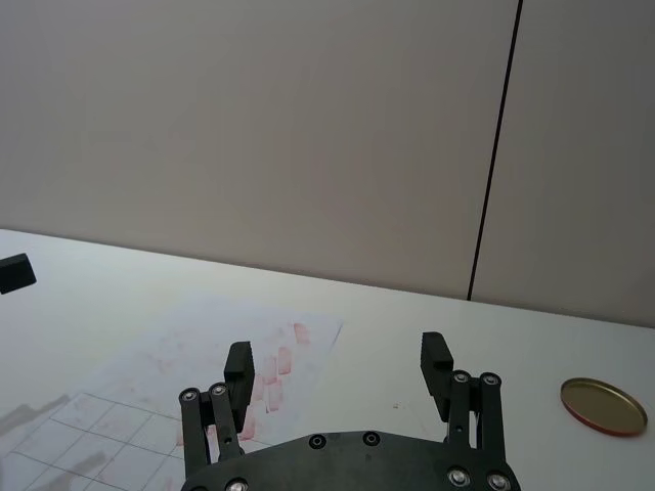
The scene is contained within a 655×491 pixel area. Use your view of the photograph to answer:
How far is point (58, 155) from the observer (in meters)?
0.614

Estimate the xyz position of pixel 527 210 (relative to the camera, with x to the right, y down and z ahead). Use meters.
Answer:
(0.234, -0.042, 0.466)

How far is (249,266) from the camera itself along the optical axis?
1.980ft

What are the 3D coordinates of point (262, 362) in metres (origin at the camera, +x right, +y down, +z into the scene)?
(-0.066, 0.121, 0.416)

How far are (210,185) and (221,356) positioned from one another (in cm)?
25.4

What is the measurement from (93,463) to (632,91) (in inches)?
22.98

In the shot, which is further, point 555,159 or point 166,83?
point 166,83

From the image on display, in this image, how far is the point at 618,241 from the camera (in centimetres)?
45.3

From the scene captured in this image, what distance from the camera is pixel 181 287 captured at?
540mm

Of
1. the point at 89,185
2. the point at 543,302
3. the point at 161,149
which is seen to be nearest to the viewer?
the point at 543,302

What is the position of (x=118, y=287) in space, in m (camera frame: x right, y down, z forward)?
(-0.277, 0.056, 0.535)

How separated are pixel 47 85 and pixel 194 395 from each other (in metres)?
0.622

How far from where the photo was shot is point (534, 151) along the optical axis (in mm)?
440

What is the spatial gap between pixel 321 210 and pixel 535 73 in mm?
286

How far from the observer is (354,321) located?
1.582 ft

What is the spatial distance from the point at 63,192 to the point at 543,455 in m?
0.722

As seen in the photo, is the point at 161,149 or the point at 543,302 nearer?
the point at 543,302

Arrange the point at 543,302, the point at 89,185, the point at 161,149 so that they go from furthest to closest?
the point at 89,185 → the point at 161,149 → the point at 543,302

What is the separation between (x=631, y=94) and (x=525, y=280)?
0.744ft

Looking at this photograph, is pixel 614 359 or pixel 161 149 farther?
pixel 161 149

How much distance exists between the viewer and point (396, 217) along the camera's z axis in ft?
1.683

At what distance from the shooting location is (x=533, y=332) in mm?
466

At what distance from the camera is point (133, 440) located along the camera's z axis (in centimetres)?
32.6
